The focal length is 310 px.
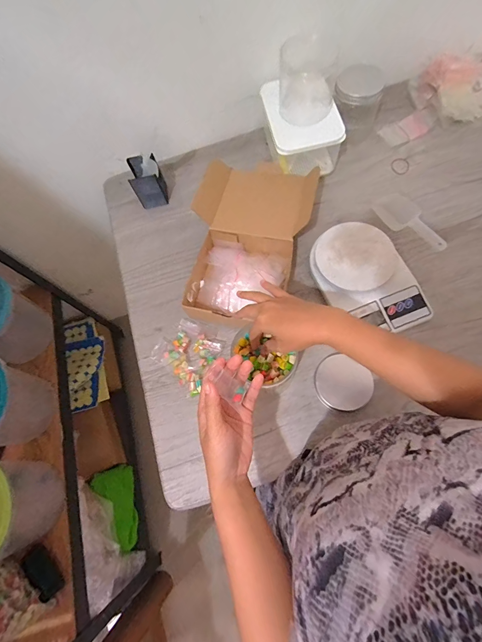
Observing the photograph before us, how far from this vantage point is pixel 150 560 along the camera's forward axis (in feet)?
3.672

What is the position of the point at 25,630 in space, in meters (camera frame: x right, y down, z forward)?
(-0.454, 0.654, 0.653)

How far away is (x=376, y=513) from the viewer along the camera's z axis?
22.5 centimetres

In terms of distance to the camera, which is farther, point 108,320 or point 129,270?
point 108,320

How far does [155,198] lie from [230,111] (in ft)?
0.860

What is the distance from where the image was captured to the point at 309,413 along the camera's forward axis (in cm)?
50.0

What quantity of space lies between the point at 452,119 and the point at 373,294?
17.86 inches

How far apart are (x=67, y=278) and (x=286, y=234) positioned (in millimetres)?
809

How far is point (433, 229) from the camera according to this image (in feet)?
1.925

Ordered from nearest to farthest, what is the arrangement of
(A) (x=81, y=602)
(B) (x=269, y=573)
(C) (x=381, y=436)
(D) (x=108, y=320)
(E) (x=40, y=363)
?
(B) (x=269, y=573)
(C) (x=381, y=436)
(A) (x=81, y=602)
(E) (x=40, y=363)
(D) (x=108, y=320)

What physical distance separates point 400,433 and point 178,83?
0.753 m

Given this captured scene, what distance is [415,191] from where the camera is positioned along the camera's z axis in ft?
1.971

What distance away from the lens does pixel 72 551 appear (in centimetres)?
74.6

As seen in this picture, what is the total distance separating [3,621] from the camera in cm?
64.1

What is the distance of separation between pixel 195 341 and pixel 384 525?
39.8 centimetres

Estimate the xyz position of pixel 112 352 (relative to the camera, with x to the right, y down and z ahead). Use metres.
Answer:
(-0.534, 0.131, 1.288)

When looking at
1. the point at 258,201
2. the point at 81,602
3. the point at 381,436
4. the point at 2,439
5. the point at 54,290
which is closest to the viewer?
the point at 381,436

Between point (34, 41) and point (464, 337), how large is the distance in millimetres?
908

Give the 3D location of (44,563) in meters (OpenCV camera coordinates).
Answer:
(-0.454, 0.561, 0.715)

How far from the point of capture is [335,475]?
317mm

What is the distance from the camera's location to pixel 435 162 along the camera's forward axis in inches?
25.08
